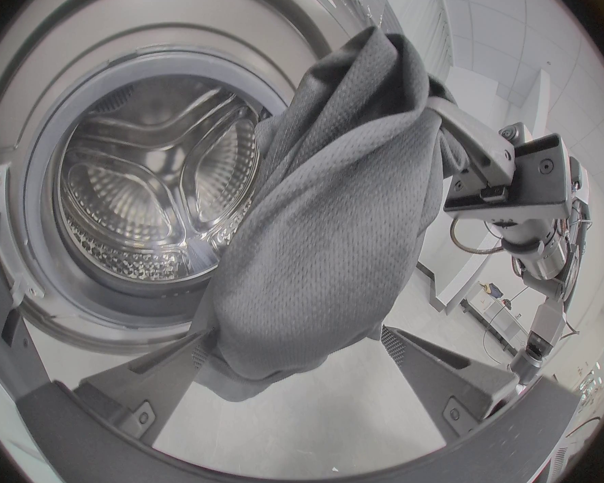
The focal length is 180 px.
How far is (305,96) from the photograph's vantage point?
5.9cm

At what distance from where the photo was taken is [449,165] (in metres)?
0.075

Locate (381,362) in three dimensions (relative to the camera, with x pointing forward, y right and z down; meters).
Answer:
(0.683, 0.374, 0.561)

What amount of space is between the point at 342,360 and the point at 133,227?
83.5 centimetres

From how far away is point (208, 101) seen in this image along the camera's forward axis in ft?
0.957

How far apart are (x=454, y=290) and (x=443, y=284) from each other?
7.18 inches

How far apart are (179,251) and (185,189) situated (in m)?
0.192

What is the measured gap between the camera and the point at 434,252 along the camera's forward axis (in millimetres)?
2135

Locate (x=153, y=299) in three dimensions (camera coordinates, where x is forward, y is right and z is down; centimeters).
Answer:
(21.2, -23.0, 9.0)

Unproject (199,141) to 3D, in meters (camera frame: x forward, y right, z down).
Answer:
(0.329, -0.231, -0.227)

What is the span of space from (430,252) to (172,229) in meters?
2.795

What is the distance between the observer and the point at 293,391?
451 mm

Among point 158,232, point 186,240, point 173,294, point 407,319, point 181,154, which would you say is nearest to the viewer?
point 173,294

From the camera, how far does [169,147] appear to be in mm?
289

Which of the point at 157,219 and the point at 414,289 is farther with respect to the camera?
the point at 414,289

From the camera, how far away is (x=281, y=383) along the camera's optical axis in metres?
0.460

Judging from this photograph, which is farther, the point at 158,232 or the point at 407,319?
the point at 407,319

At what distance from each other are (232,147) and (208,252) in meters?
0.288

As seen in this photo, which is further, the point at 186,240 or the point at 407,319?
the point at 407,319

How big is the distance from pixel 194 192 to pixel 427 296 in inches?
83.93

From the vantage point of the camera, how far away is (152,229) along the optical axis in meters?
0.370

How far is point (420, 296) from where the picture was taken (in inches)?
60.02

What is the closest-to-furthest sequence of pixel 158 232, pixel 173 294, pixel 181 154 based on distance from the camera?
pixel 173 294, pixel 181 154, pixel 158 232
